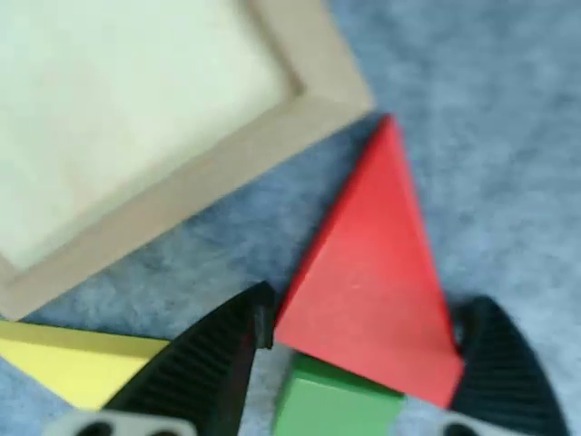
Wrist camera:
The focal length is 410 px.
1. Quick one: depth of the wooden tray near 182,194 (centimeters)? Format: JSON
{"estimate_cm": 9.6}
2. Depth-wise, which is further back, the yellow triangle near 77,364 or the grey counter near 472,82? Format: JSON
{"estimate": "yellow triangle"}
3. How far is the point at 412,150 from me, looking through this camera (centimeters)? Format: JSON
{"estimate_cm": 9.4}
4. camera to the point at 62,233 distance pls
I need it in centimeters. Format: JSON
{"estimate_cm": 11.3}
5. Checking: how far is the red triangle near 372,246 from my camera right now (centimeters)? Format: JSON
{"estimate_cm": 9.8}
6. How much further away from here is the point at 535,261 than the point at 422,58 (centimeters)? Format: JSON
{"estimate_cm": 2.1}
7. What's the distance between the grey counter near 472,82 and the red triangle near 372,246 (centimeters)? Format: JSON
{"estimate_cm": 4.2}
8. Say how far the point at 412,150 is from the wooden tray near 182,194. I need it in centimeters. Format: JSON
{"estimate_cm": 5.4}
